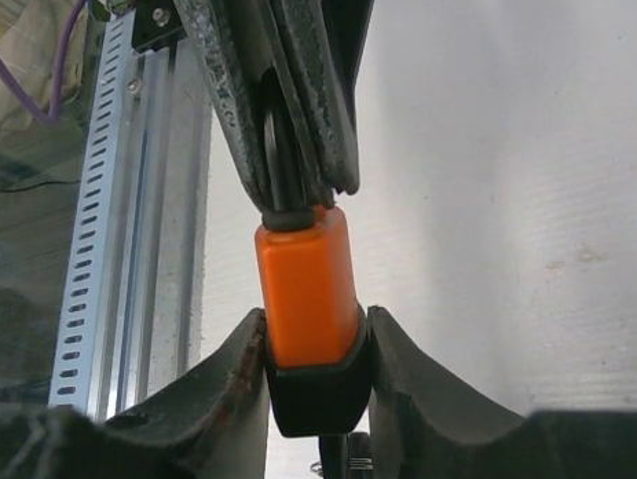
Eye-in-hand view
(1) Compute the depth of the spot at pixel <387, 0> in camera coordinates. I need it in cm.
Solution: around 31.3 cm
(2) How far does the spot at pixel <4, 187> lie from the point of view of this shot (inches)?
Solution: around 21.6 in
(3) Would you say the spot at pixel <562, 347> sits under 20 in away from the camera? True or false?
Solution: true
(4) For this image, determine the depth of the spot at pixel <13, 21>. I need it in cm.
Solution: around 81.1 cm
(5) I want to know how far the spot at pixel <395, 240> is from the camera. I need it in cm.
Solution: around 26.1 cm
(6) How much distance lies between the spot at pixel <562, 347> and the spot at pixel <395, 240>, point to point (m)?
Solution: around 0.089 m
